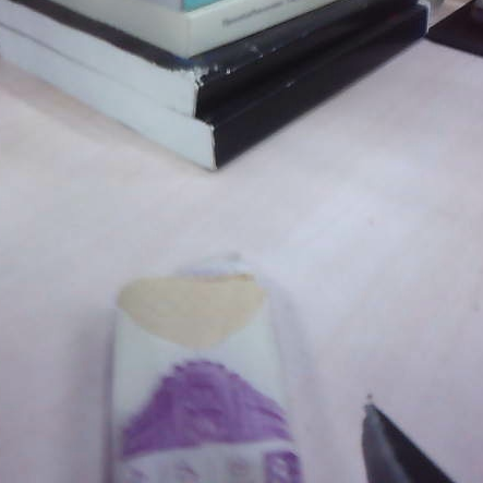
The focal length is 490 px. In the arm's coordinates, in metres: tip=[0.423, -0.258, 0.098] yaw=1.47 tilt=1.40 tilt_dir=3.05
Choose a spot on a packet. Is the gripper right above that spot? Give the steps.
Packet: pixel (203, 391)
Where the gripper would land: below the image
Offset right in the image ≈ 0.003 m
Offset up in the image ≈ 0.029 m
Image right, in the arm's axes = (cos(yaw), sin(yaw)) = (cos(1.47), sin(1.47)) = (0.101, 0.995)
Image up, in the arm's axes = (-sin(yaw), cos(yaw)) = (-0.995, 0.101)
Move = offset right × image right + offset up × image up = 0.003 × (0.101, 0.995) + 0.029 × (-0.995, 0.101) = (-0.029, 0.006) m
Goal = tip + move = (0.423, -0.258) + (-0.029, 0.006) = (0.394, -0.252) m
Distance to move = √((-0.029)² + 0.006²) = 0.030 m
Lined up (within 0.02 m)? 0.030 ≥ 0.02, so no
